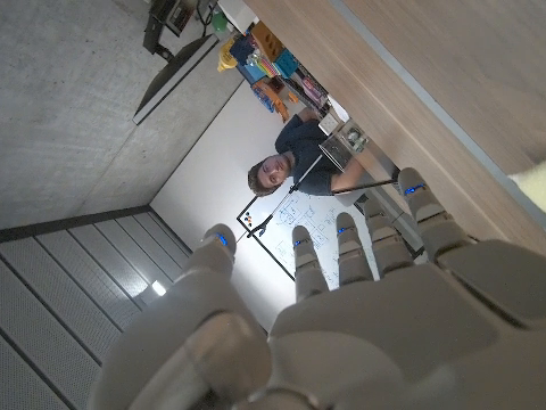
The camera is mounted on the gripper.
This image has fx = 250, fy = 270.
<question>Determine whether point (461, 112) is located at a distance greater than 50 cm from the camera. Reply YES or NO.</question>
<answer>NO</answer>
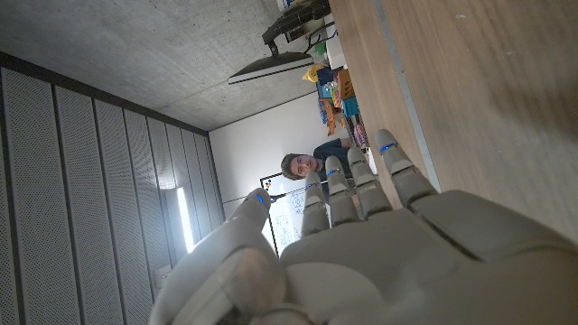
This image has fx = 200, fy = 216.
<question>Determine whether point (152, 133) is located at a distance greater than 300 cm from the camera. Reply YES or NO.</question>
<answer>NO</answer>
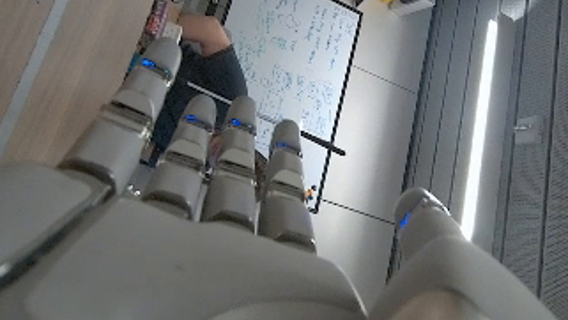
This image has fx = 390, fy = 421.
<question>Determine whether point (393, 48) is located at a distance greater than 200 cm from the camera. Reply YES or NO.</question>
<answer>YES</answer>
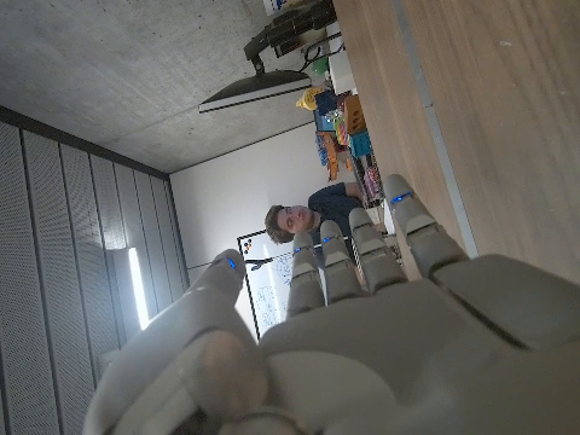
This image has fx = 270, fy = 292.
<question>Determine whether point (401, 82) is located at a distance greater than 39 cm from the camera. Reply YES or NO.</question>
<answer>NO</answer>
